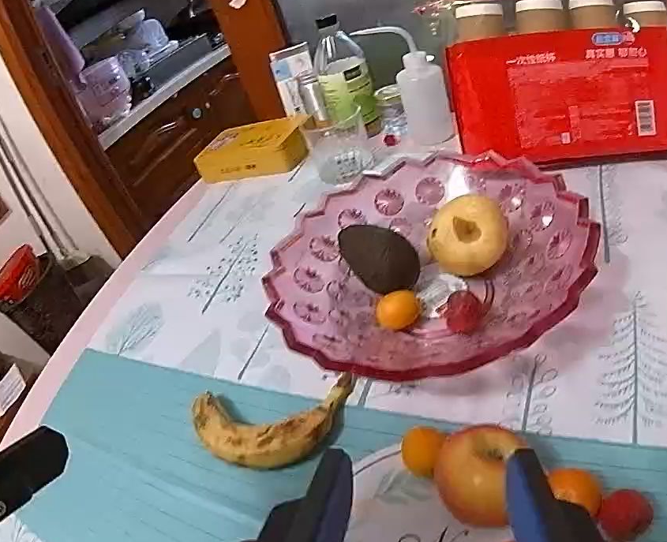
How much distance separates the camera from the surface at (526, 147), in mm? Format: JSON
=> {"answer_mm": 493}
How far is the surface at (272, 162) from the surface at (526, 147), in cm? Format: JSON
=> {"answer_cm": 37.2}
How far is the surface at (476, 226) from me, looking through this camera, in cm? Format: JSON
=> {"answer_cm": 39.2}
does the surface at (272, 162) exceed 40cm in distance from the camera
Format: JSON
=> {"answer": true}
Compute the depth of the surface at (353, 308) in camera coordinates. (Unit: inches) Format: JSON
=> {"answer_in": 16.7}
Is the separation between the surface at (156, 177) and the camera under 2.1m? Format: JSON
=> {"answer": true}
